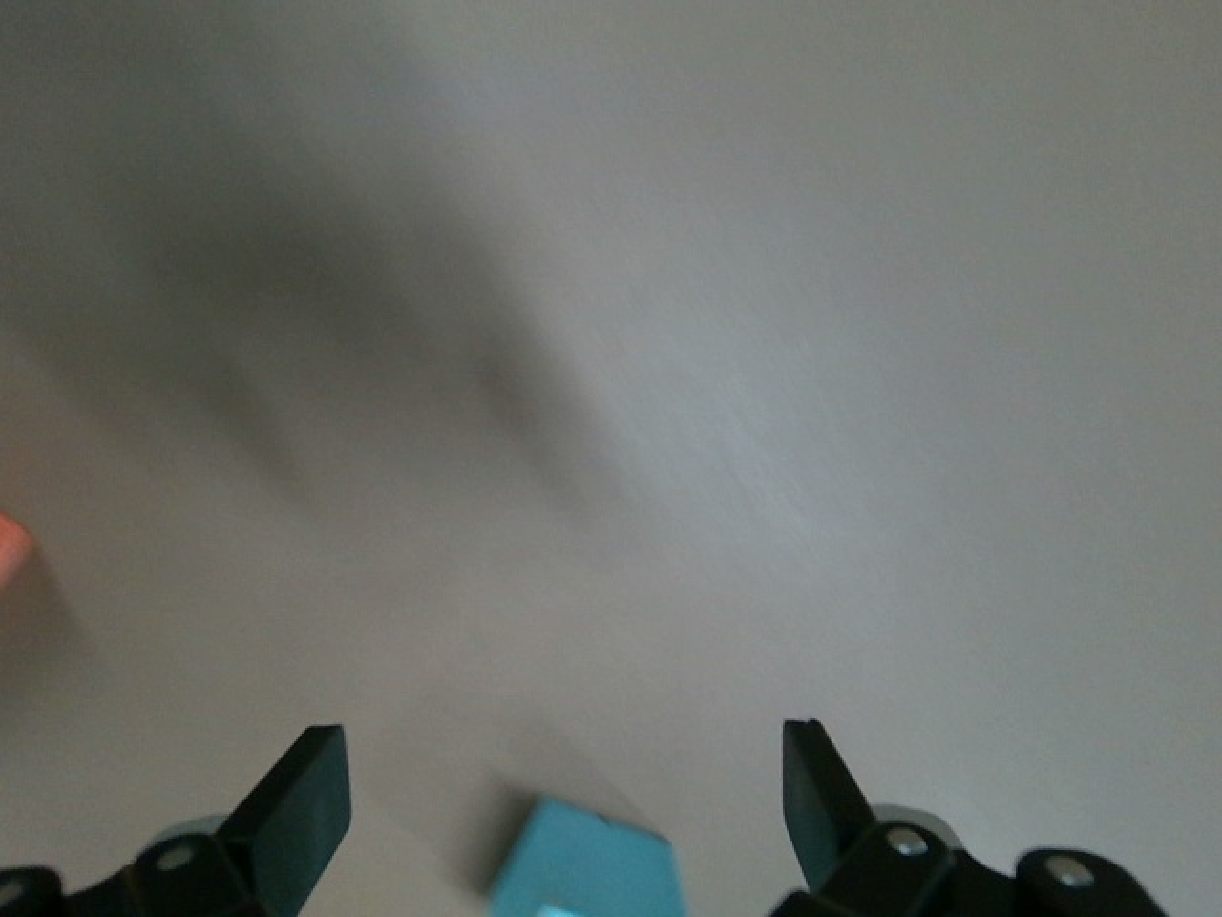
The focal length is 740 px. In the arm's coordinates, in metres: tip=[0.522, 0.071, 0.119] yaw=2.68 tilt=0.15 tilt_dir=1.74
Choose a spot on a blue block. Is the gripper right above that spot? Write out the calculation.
Blue block: pixel (579, 864)
Where the gripper would land: (554, 540)
Gap right in the image ≈ 0.006 m
Gap up in the image ≈ -0.120 m
Image right, in the arm's axes = (cos(yaw), sin(yaw)) = (cos(2.68), sin(2.68)) = (-0.895, 0.445)
Image up, in the arm's axes = (-sin(yaw), cos(yaw)) = (-0.445, -0.895)
Move = gap right × image right + gap up × image up = 0.006 × (-0.895, 0.445) + (-0.120) × (-0.445, -0.895) = (0.048, 0.110) m
Goal = tip + move = (0.522, 0.071) + (0.048, 0.110) = (0.570, 0.181) m
Length of the move = √(0.048² + 0.110²) = 0.120 m
Lined up (within 0.02 m)? 0.120 ≥ 0.02, so no
